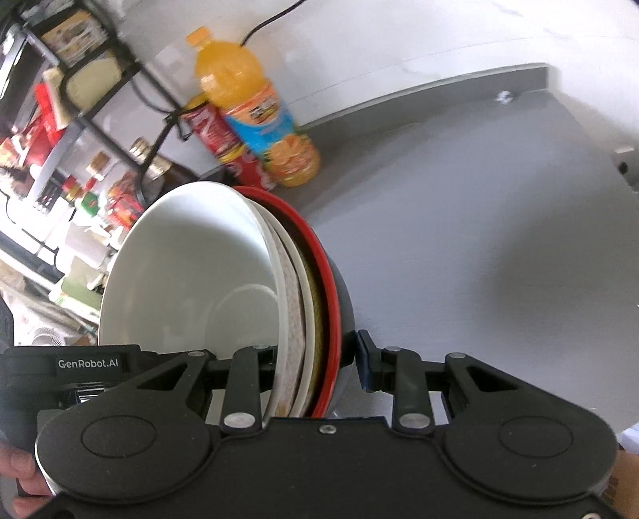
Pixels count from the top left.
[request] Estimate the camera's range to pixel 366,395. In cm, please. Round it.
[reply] Approximately 28 centimetres.
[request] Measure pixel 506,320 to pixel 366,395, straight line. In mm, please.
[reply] I'd say 160 millimetres.
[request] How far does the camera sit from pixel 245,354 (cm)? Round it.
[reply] Its depth is about 9 centimetres.
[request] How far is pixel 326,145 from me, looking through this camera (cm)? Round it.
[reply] That's 48 centimetres.
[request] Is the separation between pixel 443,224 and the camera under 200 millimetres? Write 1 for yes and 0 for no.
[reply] 0
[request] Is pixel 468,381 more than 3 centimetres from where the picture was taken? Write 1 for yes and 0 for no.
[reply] 1
